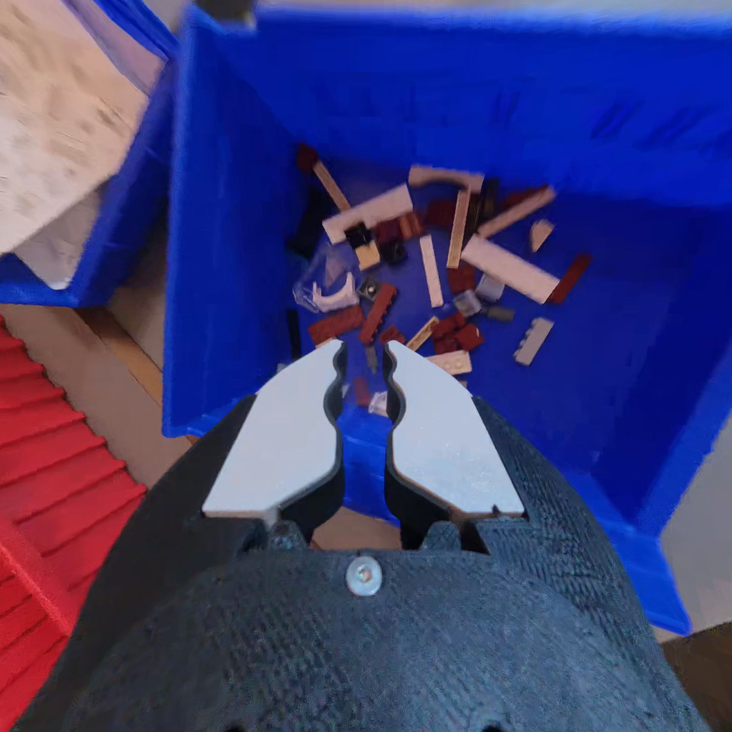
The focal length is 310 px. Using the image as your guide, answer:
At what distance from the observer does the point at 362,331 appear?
23.7 centimetres

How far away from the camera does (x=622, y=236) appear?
7.50 inches

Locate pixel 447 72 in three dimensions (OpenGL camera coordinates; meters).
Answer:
(0.035, 0.125, -0.131)

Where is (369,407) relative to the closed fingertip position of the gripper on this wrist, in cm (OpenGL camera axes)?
(0.3, -4.2, -10.0)

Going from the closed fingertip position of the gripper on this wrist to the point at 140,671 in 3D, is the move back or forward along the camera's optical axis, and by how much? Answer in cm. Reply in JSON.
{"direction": "back", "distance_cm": 10.4}

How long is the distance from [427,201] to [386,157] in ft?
0.132

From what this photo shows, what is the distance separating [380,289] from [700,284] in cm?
19.0

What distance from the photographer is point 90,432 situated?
309mm

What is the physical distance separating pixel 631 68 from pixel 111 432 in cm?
43.6

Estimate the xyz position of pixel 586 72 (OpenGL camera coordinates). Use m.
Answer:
(0.084, 0.112, -0.117)

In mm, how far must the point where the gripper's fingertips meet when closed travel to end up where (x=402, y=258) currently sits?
106

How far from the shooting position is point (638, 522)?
0.178 meters

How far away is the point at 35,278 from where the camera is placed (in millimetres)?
243

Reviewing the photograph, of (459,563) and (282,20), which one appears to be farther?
(282,20)

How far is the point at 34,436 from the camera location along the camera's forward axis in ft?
0.892

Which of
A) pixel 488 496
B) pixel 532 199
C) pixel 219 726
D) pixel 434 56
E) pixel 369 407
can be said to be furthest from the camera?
pixel 369 407

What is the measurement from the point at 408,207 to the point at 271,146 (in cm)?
9.5

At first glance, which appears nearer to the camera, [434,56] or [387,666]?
[387,666]

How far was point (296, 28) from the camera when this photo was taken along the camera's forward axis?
0.128 meters

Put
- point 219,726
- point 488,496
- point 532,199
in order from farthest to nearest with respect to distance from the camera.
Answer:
point 532,199
point 488,496
point 219,726

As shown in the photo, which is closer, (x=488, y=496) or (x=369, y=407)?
(x=488, y=496)

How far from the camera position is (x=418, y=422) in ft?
0.280

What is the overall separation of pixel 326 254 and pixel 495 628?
0.772 ft

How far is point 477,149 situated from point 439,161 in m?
0.028

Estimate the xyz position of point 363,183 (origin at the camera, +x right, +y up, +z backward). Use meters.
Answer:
(-0.002, 0.133, -0.223)

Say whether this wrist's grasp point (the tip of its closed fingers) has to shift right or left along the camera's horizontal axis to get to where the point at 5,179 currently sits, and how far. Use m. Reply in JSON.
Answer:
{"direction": "left", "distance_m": 0.253}

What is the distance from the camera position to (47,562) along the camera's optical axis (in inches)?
9.03
